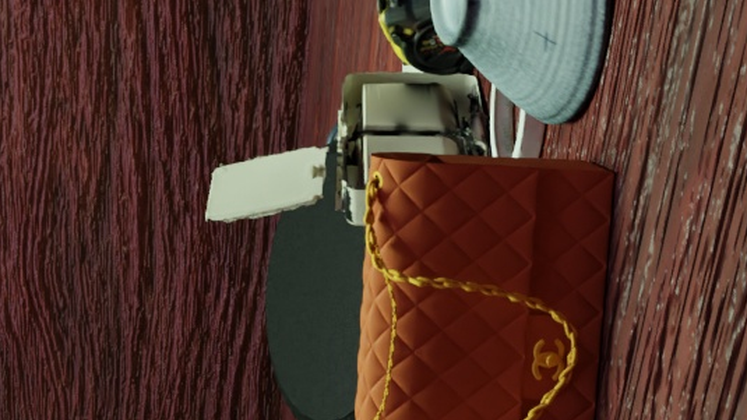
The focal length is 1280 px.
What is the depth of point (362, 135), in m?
0.826
